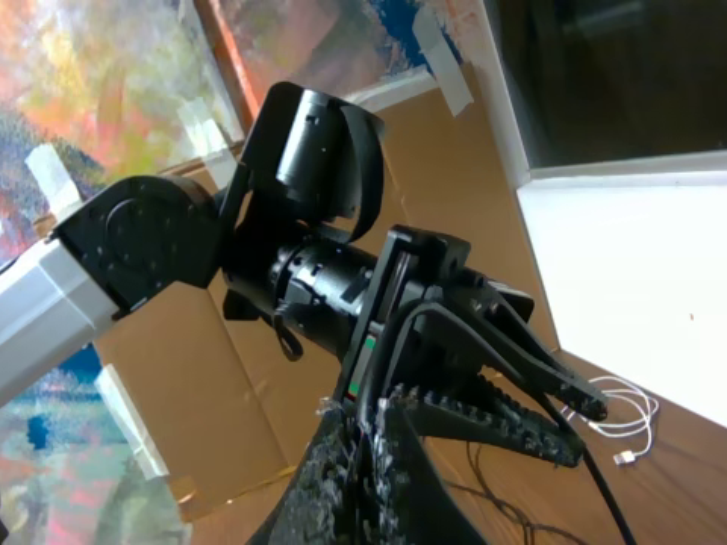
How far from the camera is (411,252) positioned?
207 millimetres

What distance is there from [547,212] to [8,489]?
42.60 inches

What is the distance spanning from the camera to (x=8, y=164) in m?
0.77

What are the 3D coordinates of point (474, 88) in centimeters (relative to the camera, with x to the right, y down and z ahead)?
(20.8, -34.4, 91.7)

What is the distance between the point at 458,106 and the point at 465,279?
766mm

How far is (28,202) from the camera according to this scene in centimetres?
78.3

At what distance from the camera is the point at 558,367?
20.2 centimetres

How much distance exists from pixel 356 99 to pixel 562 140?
1.223ft

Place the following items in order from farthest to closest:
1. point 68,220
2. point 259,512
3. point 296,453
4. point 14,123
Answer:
point 296,453
point 259,512
point 14,123
point 68,220

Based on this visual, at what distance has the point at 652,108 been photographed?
0.67 m

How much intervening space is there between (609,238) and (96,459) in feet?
3.13

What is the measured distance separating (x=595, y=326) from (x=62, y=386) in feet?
3.11

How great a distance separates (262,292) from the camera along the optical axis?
0.26 meters

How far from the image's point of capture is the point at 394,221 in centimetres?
91.6

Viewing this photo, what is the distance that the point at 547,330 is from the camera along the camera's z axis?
40.30 inches

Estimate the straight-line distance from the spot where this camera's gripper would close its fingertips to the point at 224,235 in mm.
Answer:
172

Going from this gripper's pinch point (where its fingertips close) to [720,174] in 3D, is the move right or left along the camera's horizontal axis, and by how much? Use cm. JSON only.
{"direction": "right", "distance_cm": 41.2}

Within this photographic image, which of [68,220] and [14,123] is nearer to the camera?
[68,220]

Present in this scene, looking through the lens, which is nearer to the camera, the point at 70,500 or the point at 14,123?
the point at 14,123

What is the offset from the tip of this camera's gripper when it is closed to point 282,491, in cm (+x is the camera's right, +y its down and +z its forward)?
(-14.8, 36.9, 80.9)

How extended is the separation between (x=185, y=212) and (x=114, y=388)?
75.0 centimetres

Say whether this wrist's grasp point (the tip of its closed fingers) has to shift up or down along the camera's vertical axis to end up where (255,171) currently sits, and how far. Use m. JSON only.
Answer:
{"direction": "up", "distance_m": 0.086}

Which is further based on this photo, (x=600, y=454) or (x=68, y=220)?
(x=600, y=454)

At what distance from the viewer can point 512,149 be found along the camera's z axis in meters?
0.95

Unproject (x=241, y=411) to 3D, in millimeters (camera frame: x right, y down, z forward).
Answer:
(-226, 257, 908)

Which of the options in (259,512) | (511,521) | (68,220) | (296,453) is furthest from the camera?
(296,453)

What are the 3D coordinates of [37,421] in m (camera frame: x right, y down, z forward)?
(-0.568, 0.260, 0.841)
